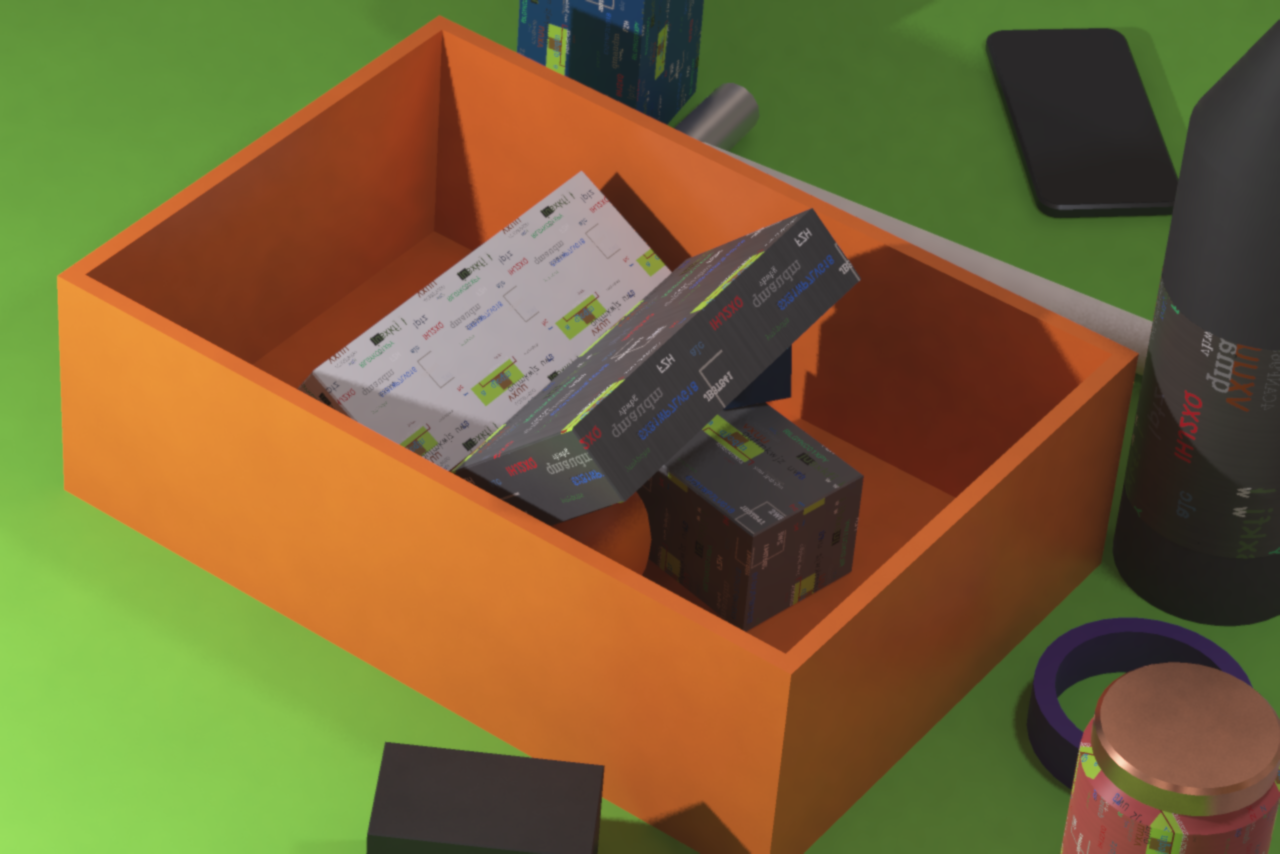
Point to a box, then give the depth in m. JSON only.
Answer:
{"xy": [493, 327], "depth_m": 1.832}

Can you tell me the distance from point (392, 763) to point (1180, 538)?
1.229 ft

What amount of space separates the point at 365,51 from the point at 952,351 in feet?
1.406

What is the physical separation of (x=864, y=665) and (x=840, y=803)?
0.244ft

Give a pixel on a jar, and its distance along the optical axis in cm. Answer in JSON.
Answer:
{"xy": [1176, 767], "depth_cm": 160.4}

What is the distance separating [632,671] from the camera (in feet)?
5.501

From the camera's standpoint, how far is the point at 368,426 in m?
1.776

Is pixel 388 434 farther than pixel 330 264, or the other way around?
pixel 330 264

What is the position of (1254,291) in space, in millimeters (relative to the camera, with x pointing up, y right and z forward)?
(56, 252, 1719)

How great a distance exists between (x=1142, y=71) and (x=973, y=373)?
14.72 inches

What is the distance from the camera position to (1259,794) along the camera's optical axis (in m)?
1.611

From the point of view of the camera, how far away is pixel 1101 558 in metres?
1.860

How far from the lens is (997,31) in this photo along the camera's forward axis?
2.163 metres

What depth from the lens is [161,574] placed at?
1.817 metres

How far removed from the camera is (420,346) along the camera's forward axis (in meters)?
1.808

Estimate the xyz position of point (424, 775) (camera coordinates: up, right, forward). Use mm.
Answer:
(-137, -85, 1654)

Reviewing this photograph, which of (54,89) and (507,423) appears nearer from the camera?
(507,423)

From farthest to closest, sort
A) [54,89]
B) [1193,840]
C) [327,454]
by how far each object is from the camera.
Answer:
[54,89] → [327,454] → [1193,840]

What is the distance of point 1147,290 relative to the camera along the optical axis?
201.7 cm
